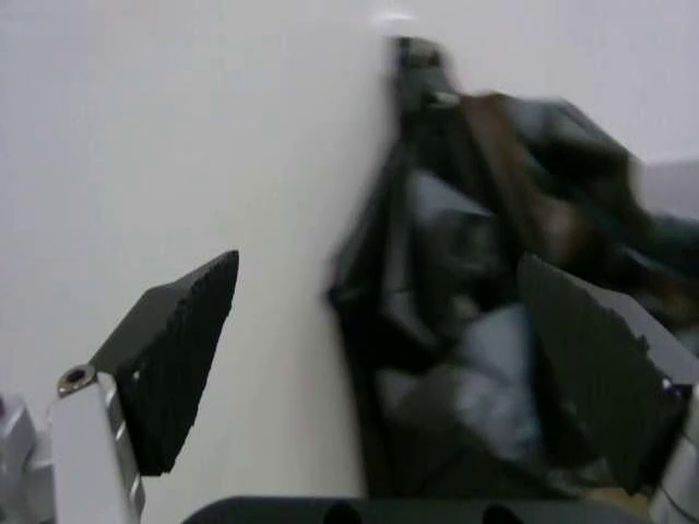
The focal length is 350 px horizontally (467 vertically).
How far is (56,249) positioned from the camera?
0.256 metres

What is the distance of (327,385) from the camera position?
1.252 ft

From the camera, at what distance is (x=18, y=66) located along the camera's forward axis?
0.242 meters

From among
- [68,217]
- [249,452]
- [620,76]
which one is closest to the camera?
[68,217]

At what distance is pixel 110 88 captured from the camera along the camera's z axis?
0.885 ft

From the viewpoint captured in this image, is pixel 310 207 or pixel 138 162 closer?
pixel 138 162

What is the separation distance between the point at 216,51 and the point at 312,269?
0.174m

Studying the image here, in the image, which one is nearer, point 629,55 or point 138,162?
point 138,162

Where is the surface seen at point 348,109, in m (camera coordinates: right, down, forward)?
(-0.001, -0.125, 0.382)

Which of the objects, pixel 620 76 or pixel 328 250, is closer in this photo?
pixel 328 250

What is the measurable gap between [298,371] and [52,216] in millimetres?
225

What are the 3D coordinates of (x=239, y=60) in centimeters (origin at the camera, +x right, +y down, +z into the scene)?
(-10.0, -13.9, 32.0)

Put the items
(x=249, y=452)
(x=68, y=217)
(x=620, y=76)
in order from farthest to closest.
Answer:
(x=620, y=76), (x=249, y=452), (x=68, y=217)

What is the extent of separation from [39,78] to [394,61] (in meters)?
0.313

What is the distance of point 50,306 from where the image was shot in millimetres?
256

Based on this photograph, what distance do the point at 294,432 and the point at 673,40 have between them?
39.83 inches

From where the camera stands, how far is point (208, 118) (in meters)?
0.308

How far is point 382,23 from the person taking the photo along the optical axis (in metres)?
0.399

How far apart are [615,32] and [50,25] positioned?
2.805ft

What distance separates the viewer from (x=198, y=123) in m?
0.304

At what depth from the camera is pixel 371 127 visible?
1.306 feet

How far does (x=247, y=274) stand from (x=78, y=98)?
16.2 cm

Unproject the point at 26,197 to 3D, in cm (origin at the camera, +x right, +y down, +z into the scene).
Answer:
(-22.8, -3.6, 24.7)
